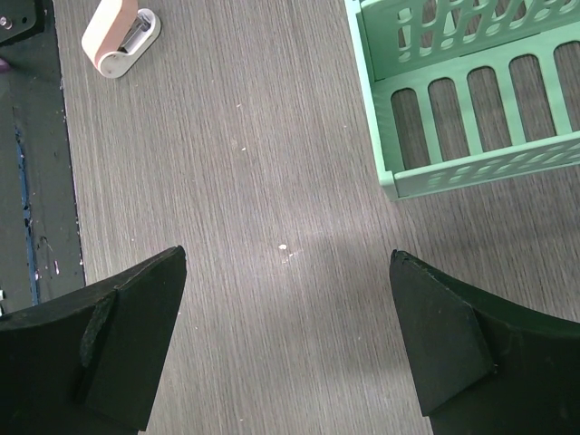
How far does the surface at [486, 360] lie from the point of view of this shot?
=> The surface at [486, 360] sits about 0.075 m away.
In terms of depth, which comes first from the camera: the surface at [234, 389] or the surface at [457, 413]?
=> Going with the surface at [457, 413].
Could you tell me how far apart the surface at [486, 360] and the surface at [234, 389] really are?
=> Approximately 0.231 m.
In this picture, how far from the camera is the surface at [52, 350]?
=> Close to 0.068 m.
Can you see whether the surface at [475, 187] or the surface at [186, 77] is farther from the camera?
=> The surface at [186, 77], it's more distant.
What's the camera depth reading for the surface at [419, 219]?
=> 0.231 m.
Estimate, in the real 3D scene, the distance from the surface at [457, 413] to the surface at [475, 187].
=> 0.166 m
